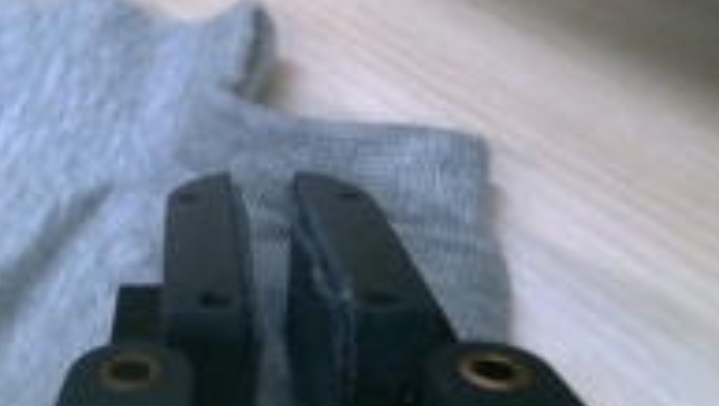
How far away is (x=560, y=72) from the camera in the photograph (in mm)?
122

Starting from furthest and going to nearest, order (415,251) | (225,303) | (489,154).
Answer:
(489,154) → (415,251) → (225,303)

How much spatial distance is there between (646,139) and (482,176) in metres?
0.022

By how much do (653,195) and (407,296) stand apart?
2.03 inches

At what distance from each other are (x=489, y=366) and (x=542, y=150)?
0.177ft

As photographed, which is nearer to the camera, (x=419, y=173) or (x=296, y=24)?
(x=419, y=173)

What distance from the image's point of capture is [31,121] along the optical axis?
4.60 inches

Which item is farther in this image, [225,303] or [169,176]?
[169,176]

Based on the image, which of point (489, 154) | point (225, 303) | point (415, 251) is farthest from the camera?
point (489, 154)

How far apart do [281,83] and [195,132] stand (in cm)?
2.4

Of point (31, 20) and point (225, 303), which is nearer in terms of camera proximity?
point (225, 303)

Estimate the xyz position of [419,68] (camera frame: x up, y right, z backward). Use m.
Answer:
(0.020, 0.008, -0.126)

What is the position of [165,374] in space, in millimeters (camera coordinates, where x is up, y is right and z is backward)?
(-14, -16, -64)

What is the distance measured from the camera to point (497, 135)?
0.119 meters

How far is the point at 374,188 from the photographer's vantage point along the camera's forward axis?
10.0 centimetres

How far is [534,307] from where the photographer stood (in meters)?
0.108

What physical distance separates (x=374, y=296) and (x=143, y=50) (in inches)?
2.75

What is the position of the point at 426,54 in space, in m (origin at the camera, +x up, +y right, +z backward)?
(0.023, 0.010, -0.128)

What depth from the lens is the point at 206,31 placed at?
12.6 cm

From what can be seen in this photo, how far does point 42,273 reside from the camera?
0.333 ft

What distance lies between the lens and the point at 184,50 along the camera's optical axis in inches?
4.78

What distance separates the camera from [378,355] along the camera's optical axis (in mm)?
71

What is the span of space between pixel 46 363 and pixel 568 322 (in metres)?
0.064
